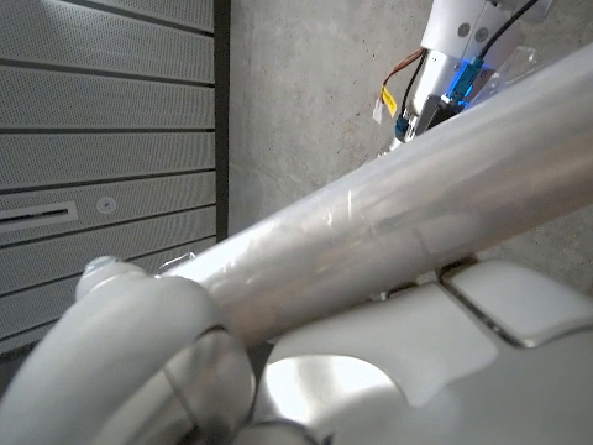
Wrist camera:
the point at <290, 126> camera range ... 1.205 m
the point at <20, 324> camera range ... 1.287 m
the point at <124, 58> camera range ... 1.128 m
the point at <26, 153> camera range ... 1.090 m
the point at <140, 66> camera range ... 1.171 m
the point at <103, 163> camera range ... 1.257 m
